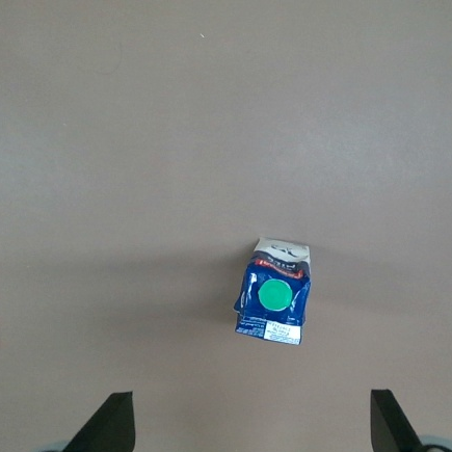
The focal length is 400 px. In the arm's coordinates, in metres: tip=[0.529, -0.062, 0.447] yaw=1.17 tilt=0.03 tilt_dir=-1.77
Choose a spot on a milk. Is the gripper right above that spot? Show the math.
Milk: pixel (276, 295)
Spot straight below the gripper: (273, 279)
Gap right in the image ≈ 0.003 m
Gap up in the image ≈ -0.016 m
Image right, in the arm's axes = (cos(yaw), sin(yaw)) = (cos(1.17), sin(1.17)) = (0.390, 0.921)
Image up, in the arm's axes = (-sin(yaw), cos(yaw)) = (-0.921, 0.390)
Move = gap right × image right + gap up × image up = 0.003 × (0.390, 0.921) + (-0.016) × (-0.921, 0.390) = (0.016, -0.003) m
Target = tip + move = (0.529, -0.062) + (0.016, -0.003) = (0.545, -0.065) m
Distance to move = √(0.016² + (-0.003)²) = 0.016 m
Lined up (within 0.02 m)? 0.016 < 0.02, so yes
